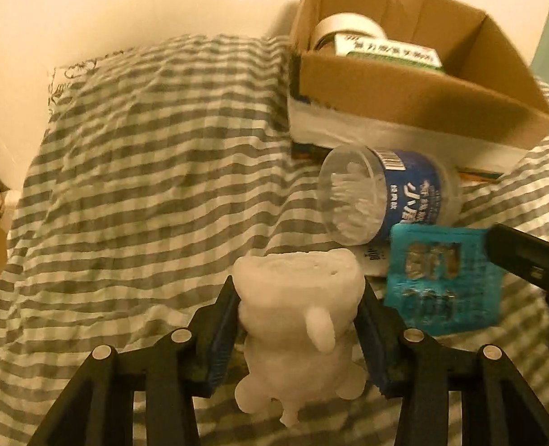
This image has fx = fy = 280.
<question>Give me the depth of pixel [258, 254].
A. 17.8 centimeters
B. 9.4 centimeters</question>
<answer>A</answer>
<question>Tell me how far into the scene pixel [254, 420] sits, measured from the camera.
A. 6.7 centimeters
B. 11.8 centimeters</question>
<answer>B</answer>
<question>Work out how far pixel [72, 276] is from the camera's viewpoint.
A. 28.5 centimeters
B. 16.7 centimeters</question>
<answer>B</answer>
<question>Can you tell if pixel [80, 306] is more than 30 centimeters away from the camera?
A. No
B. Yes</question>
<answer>A</answer>
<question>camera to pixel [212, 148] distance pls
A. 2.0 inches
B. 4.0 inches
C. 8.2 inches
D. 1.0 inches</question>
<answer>C</answer>
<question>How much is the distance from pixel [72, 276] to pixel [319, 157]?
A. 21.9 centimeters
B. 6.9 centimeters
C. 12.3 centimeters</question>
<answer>A</answer>
